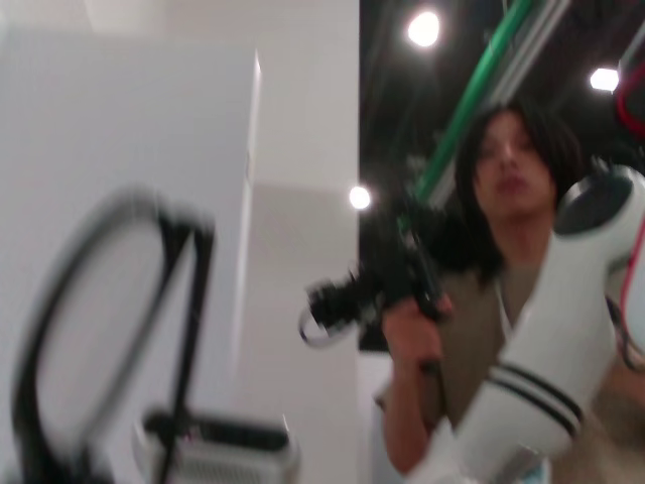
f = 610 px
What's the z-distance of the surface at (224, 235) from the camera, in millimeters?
approx. 867 mm

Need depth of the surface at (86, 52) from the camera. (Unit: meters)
approx. 0.950 m

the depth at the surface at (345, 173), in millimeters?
approx. 2002 mm

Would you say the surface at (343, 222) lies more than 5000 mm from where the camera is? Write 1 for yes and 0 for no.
0

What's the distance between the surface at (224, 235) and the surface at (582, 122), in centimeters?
approx. 346.8 cm

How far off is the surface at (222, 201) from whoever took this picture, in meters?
approx. 0.886 m

